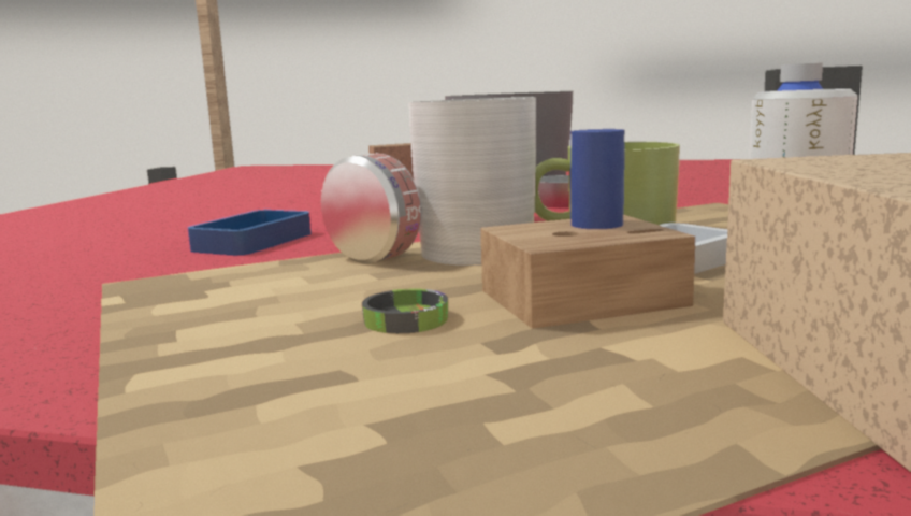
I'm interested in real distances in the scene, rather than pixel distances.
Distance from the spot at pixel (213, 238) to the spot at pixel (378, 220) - 18cm
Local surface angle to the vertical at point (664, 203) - 1 degree
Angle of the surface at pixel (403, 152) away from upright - 0 degrees
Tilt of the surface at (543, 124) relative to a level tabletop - 86 degrees
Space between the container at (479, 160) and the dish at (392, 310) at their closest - 11cm
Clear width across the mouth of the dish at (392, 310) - 4cm
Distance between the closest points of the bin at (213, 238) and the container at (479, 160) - 15cm
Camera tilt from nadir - 77 degrees
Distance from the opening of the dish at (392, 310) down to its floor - 1cm
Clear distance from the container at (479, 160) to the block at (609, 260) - 7cm
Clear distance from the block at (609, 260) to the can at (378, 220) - 9cm
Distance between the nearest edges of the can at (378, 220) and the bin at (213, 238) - 8cm
